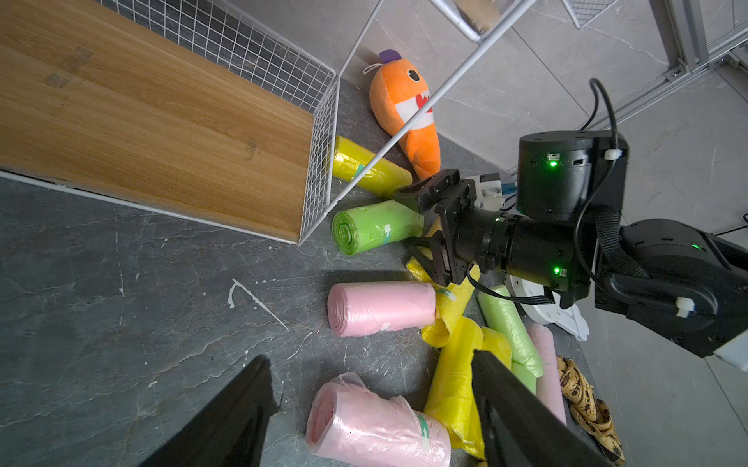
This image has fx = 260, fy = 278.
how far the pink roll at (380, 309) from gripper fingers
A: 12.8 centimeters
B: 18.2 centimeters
B

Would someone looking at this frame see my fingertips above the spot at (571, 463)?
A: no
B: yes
B

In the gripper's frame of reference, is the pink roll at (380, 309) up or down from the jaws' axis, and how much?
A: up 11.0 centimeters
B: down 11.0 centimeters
B

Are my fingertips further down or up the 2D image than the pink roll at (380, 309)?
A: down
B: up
A

